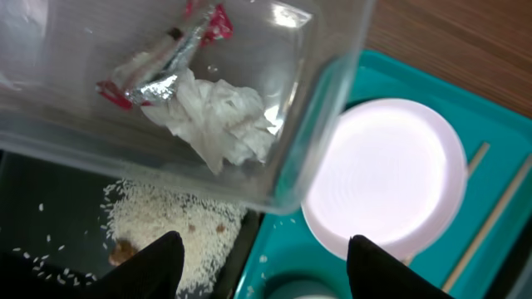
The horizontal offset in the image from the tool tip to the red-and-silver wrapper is 0.100 m left.
